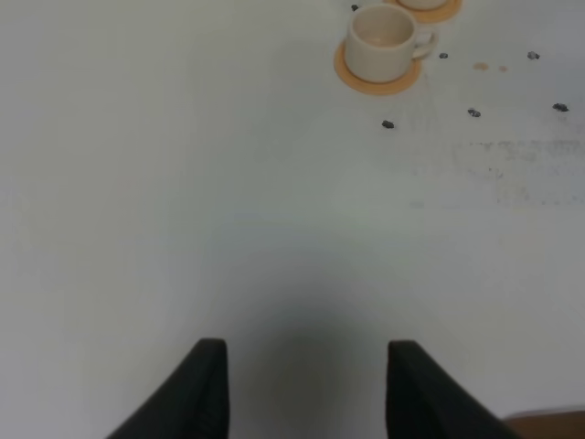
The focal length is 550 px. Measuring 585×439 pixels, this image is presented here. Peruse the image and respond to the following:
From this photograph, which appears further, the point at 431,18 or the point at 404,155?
the point at 431,18

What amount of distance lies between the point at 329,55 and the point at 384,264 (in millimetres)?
212

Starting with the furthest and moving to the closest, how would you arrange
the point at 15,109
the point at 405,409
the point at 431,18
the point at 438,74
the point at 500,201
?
the point at 431,18 → the point at 438,74 → the point at 15,109 → the point at 500,201 → the point at 405,409

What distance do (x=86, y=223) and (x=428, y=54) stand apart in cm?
32.1

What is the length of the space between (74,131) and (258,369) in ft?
0.792

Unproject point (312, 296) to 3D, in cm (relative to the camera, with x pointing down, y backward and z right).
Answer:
(4.9, -36.6, 1.0)

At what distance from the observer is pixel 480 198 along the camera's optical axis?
16.24 inches

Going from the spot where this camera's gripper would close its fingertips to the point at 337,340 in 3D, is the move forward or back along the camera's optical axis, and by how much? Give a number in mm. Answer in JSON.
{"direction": "forward", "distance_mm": 227}

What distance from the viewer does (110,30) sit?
0.502 m

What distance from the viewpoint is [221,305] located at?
0.362m

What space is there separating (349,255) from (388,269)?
0.028 m

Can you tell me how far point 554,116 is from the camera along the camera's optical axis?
46.0cm

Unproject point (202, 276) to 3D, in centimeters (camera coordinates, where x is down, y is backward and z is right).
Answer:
(3.6, -37.2, -6.4)

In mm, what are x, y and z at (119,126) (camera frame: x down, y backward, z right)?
(-76, -441, -141)

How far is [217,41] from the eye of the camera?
1.634 feet

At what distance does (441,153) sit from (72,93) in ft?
0.990

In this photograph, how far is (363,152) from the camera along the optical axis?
17.10 inches

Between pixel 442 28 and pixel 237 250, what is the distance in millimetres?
296

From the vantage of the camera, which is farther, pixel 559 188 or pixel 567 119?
pixel 567 119

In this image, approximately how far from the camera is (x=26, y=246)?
38.0 centimetres

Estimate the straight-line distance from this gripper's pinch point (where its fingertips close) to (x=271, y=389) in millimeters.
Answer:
222

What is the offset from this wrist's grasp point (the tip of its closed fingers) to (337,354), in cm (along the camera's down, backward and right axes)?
(5.2, -22.2, 2.2)

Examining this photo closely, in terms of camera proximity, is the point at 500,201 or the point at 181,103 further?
the point at 181,103

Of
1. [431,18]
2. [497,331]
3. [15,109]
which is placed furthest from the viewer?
[431,18]

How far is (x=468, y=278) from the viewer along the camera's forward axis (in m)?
0.377

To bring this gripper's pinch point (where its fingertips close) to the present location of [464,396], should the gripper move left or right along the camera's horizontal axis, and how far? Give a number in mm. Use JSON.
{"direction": "right", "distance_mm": 25}

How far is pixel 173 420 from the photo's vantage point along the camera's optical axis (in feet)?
0.284
